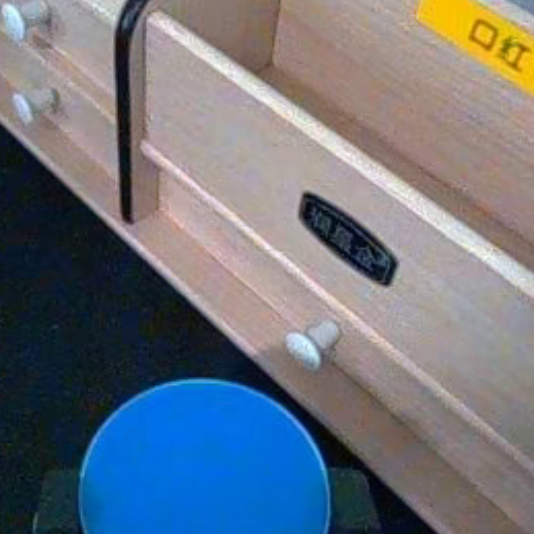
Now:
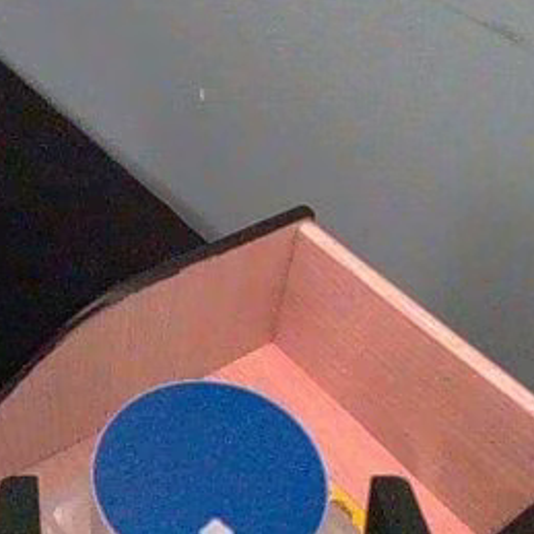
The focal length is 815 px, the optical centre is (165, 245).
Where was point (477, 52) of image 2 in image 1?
out of view
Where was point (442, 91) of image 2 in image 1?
out of view
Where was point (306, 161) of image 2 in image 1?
out of view
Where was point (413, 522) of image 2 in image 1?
on the gripper
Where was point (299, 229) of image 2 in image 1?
out of view
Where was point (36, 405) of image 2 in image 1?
out of view
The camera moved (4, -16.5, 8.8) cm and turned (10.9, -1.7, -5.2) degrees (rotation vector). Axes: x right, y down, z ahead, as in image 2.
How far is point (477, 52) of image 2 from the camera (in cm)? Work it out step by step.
Match in image 1: out of view, so can't triangulate
Depth by eye: about 28.8 cm
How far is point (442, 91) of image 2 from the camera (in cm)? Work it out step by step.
Match in image 1: out of view, so can't triangulate
Depth by eye: about 30.6 cm
